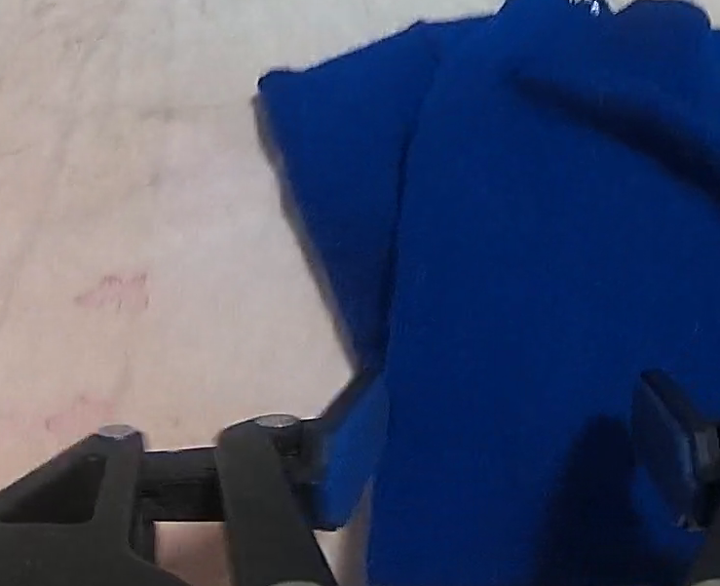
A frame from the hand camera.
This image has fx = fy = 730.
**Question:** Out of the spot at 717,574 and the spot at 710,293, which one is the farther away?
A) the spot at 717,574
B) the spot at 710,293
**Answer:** B

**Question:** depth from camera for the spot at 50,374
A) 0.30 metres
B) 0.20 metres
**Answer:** B

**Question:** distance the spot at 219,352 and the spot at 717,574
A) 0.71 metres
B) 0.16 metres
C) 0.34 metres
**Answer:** B

